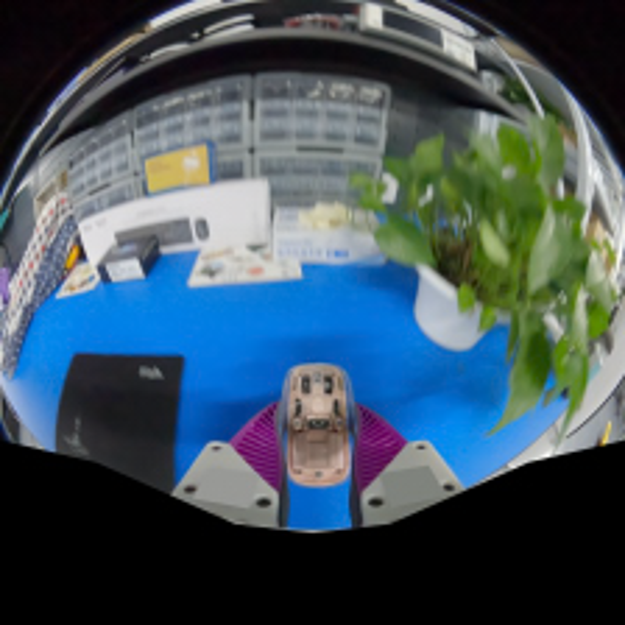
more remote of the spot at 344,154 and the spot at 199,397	The spot at 344,154
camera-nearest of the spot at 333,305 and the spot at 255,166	The spot at 333,305
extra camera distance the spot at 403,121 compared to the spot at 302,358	19.5 cm
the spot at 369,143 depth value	43.0 cm
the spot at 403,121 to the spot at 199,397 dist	80.0 cm
